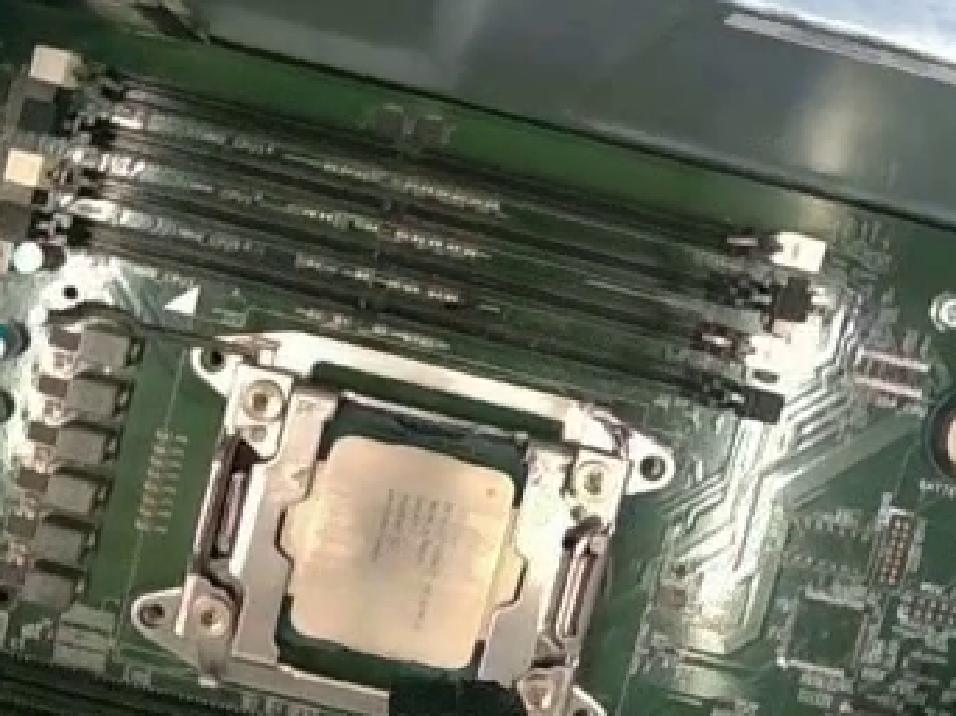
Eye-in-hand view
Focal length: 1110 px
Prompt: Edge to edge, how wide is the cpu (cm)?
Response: 4.5 cm

